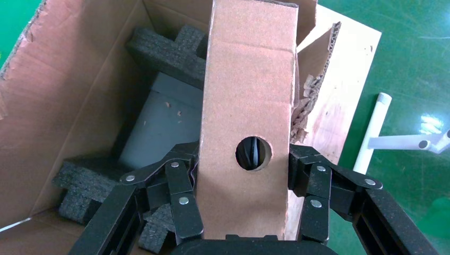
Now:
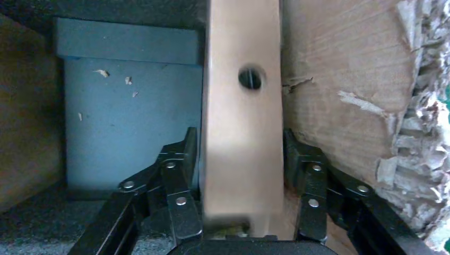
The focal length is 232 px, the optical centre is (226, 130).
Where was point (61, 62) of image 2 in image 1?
[149, 91]
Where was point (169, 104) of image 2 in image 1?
[196, 134]
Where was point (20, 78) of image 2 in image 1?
[125, 92]
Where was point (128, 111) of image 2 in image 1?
[171, 130]
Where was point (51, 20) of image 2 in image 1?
[156, 72]
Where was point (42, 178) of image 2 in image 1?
[107, 150]
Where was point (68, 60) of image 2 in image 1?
[152, 91]
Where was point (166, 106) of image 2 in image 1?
[194, 135]
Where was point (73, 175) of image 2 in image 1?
[124, 155]
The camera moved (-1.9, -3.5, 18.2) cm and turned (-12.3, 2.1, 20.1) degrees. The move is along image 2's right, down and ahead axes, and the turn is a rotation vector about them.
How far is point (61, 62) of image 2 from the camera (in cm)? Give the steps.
Same point in image 1: (149, 91)
Lens distortion: small
With the camera's turn undone = (149, 91) rotated by (12.3, -2.1, -20.1) degrees = (117, 70)
Shift in x = 117 - 61 = 56 px
Pixels from centre = 117 - 226 = -109 px
Depth = (focal length * move right - pixels from centre * move ahead) / shift = (232 * (-1.9) - (-109) * 18.2) / 56 = (-440.8 - (-1983.8)) / 56 = 1543 / 56 = 27.6 cm
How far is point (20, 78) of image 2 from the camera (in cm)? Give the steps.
Same point in image 1: (125, 92)
Lens distortion: small
With the camera's turn undone = (125, 92) rotated by (12.3, -2.1, -20.1) degrees = (94, 80)
Shift in x = 94 - 20 = 74 px
Pixels from centre = 94 - 226 = -132 px
Depth = (focal length * move right - pixels from centre * move ahead) / shift = (232 * (-1.9) - (-132) * 18.2) / 74 = (-440.8 - (-2402.4)) / 74 = 1961.6 / 74 = 26.5 cm
